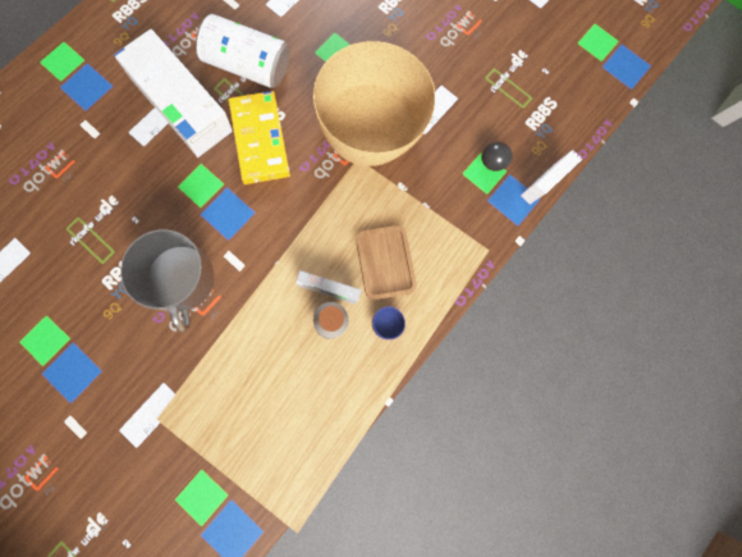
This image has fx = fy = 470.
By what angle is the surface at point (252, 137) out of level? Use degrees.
0
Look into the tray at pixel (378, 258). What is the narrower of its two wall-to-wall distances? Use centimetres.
6
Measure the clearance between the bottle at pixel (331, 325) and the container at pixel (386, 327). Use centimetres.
3
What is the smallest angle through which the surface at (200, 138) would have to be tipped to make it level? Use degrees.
89
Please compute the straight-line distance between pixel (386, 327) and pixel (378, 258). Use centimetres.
10
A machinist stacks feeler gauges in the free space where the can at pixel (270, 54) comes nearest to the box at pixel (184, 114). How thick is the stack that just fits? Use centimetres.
3
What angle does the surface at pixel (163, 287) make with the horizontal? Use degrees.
0
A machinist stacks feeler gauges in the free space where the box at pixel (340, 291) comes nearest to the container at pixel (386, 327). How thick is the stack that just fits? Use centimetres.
3
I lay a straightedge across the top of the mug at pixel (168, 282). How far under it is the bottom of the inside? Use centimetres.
8
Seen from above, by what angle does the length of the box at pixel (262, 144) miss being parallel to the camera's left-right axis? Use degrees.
78
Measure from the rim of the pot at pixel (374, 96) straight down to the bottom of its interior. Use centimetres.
8
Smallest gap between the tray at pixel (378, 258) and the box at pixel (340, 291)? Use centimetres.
1
